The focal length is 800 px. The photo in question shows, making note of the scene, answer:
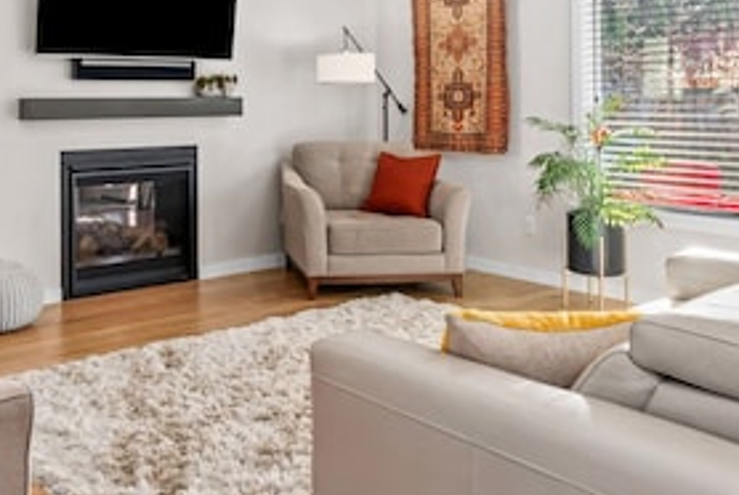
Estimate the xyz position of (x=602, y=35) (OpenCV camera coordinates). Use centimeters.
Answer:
(137, -130, 510)

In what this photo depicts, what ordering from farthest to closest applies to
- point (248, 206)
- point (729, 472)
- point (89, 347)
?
point (248, 206)
point (89, 347)
point (729, 472)

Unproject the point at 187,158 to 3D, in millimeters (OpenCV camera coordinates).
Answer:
(-1181, -574, 5074)

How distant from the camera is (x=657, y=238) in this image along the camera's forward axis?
5053mm

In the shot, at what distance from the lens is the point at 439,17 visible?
569cm

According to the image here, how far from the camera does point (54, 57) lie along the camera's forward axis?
4338mm

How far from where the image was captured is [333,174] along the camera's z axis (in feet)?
18.1

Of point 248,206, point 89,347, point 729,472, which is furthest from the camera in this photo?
point 248,206

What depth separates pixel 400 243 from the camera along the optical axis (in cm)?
493

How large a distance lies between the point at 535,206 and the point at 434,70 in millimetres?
1185

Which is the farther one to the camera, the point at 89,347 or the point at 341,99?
the point at 341,99

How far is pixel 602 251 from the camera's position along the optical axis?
469cm

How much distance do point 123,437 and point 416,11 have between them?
4.03 meters

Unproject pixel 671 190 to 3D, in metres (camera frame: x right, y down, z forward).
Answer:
(1.66, -0.36, 5.01)

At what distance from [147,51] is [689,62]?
3118 millimetres

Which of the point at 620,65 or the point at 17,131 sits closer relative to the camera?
the point at 17,131

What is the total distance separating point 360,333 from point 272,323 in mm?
2336

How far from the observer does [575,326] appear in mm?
1822

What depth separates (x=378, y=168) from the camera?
5.43 meters

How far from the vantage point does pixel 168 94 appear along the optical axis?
4956mm

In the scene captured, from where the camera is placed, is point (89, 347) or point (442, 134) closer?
point (89, 347)

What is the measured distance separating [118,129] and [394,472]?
11.5 feet

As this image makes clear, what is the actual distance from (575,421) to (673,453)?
16cm
